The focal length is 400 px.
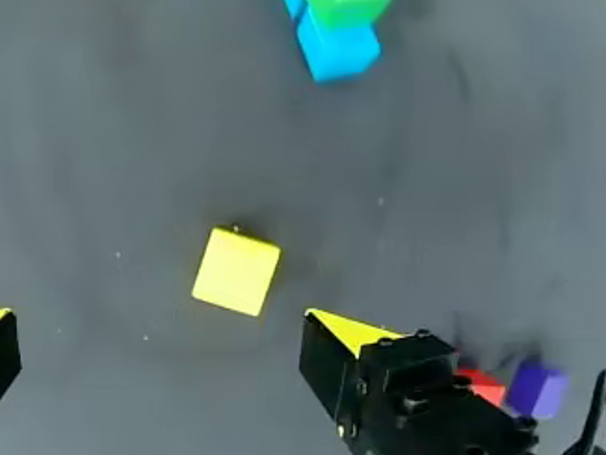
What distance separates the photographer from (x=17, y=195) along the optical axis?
169mm

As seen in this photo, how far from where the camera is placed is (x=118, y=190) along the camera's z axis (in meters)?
0.180

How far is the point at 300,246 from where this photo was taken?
7.80 inches

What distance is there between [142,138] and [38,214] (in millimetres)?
71

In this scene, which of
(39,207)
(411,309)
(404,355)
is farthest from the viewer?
(411,309)

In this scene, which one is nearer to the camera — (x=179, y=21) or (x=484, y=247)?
(x=179, y=21)

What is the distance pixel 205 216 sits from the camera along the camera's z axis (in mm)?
189

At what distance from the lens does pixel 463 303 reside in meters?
0.218

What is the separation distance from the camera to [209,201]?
7.44 inches

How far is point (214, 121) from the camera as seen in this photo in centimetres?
18.9

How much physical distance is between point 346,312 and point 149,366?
105 millimetres

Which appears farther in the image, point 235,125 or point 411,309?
point 411,309

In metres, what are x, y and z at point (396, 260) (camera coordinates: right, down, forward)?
(0.051, 0.018, 0.208)

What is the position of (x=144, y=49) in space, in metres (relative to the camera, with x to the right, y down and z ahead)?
(-0.081, -0.096, 0.181)

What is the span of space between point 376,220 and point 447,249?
0.049 metres

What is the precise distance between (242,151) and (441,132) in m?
0.115

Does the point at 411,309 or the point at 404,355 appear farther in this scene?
the point at 411,309

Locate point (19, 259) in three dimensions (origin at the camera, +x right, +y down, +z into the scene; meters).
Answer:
(-0.148, 0.022, 0.170)

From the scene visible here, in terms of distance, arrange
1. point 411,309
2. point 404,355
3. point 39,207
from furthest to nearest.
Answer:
point 411,309 > point 39,207 > point 404,355

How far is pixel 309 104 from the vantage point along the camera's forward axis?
7.80 inches

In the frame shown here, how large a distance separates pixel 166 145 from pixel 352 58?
10.2 cm

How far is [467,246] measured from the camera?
0.218m

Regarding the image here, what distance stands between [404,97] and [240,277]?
0.133m
